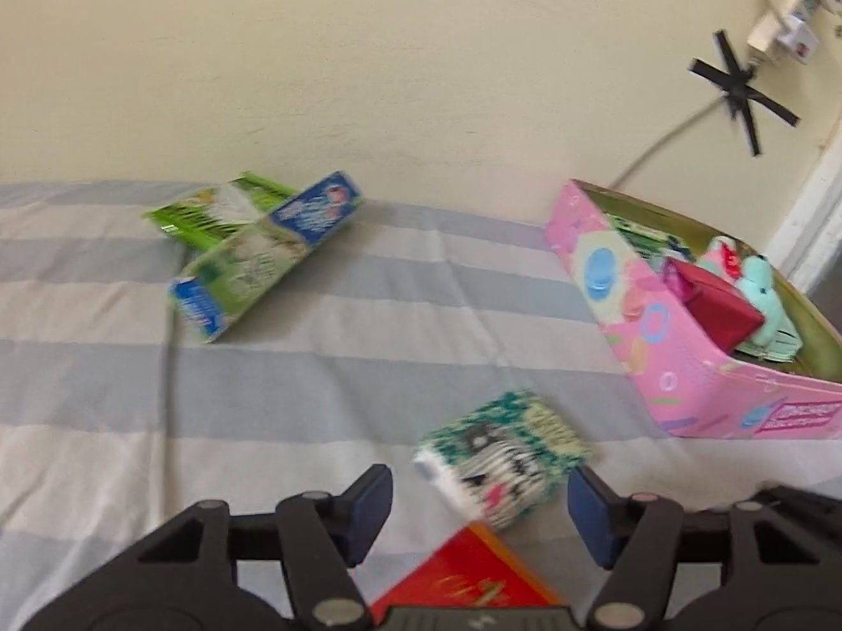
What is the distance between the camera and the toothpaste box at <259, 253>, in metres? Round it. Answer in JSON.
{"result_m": 0.26}
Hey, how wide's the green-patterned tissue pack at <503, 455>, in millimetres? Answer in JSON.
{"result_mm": 56}
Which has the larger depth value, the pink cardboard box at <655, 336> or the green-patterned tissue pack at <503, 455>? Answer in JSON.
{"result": "pink cardboard box"}
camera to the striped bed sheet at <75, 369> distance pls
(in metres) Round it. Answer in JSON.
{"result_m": 0.19}
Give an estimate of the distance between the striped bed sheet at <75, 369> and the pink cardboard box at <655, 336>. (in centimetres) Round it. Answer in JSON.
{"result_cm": 37}
